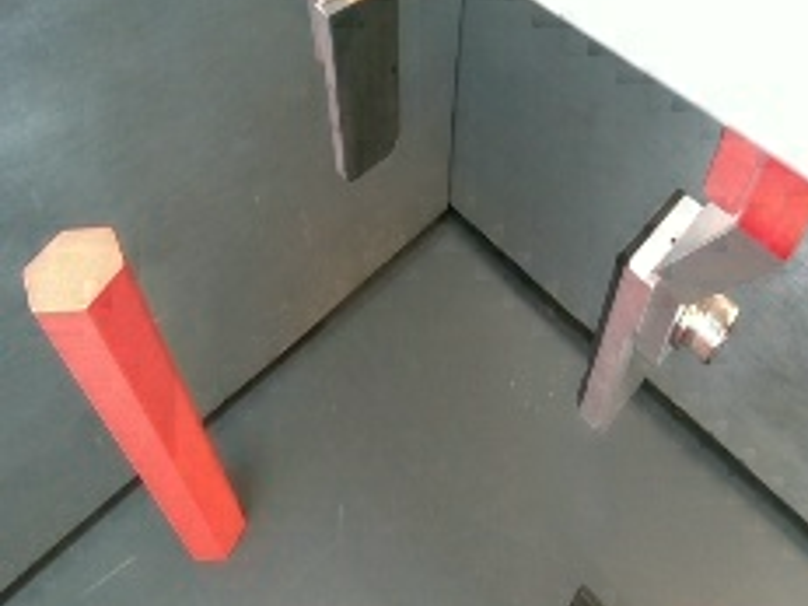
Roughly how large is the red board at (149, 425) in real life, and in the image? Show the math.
True size ~ 15.0 cm
Endpoints: (57, 240), (216, 560)
Size in pixels = sqrt((216 - 57)**2 + (560 - 240)**2) = 357 px
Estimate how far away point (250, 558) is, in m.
0.294
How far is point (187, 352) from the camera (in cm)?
31.8
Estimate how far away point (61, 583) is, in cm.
28.7
